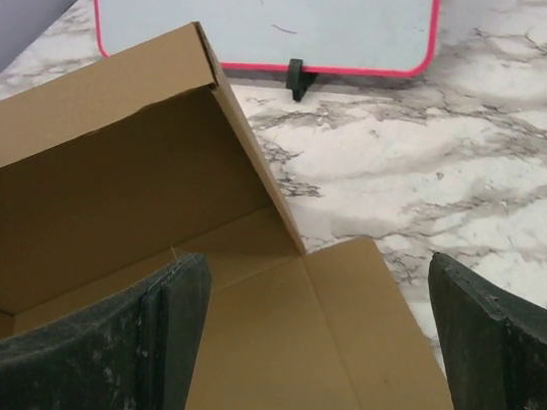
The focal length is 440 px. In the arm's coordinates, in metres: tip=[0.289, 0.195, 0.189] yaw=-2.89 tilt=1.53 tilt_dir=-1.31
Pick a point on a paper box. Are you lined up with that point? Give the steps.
Paper box: pixel (336, 347)
Spot straight below the gripper: (381, 398)
Offset right in the picture ~ -0.028 m
Offset up in the picture ~ 0.035 m
Picture right, in the arm's axes = (cos(yaw), sin(yaw)) = (cos(-2.89), sin(-2.89)) = (-0.969, -0.249)
Picture up, in the arm's axes = (-sin(yaw), cos(yaw)) = (0.249, -0.969)
Move = offset right * picture right + offset up * picture up = -0.028 * (-0.969, -0.249) + 0.035 * (0.249, -0.969) = (0.036, -0.027) m
Target = tip + move = (0.289, 0.195) + (0.036, -0.027) = (0.325, 0.168) m
Distance to move = sqrt(0.036**2 + (-0.027)**2) = 0.045 m
Lined up (within 0.02 m)? 0.045 >= 0.02, so no
